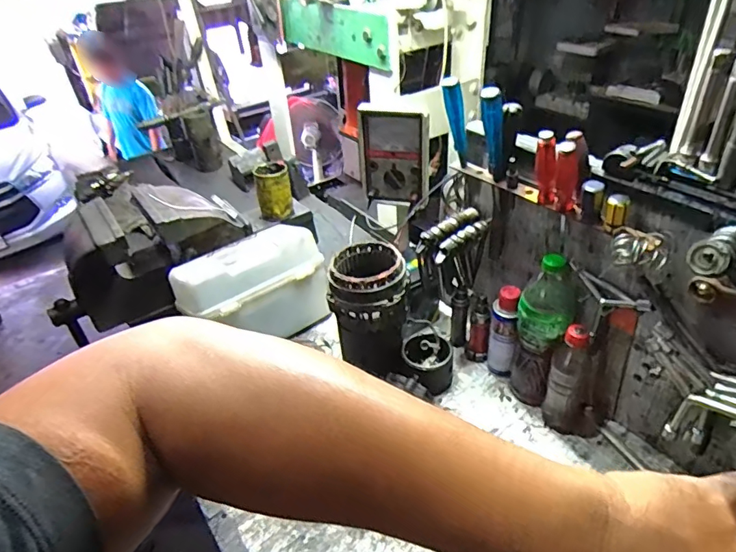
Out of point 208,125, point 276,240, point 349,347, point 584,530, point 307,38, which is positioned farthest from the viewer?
point 208,125

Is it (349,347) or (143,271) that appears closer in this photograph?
(349,347)

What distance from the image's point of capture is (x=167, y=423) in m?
0.235

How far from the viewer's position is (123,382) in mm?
243

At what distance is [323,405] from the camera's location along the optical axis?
247 mm

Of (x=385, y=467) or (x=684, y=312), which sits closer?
(x=385, y=467)

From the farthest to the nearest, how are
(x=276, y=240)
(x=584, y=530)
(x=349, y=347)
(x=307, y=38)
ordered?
(x=307, y=38) > (x=276, y=240) > (x=349, y=347) > (x=584, y=530)

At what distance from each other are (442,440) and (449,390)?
2.109ft

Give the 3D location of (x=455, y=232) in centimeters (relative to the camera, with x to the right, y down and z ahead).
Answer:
(13.9, -6.9, 79.5)

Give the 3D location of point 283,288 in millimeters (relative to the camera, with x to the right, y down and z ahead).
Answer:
(-162, 24, 955)

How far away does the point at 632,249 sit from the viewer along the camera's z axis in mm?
564

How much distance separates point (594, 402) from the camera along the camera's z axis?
2.583 ft

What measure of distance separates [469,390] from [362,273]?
27.8 centimetres

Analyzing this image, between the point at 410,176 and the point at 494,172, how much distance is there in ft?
0.658

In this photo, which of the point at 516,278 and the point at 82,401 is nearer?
the point at 82,401

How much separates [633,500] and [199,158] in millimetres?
1710

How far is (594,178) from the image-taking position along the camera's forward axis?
0.602 meters

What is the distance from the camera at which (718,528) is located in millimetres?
248

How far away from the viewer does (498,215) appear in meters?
0.785

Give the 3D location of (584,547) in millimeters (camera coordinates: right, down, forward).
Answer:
(98, 123, 226)

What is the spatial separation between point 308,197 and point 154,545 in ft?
3.731

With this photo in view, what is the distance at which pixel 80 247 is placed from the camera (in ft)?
3.095

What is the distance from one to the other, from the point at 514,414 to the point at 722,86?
540 millimetres
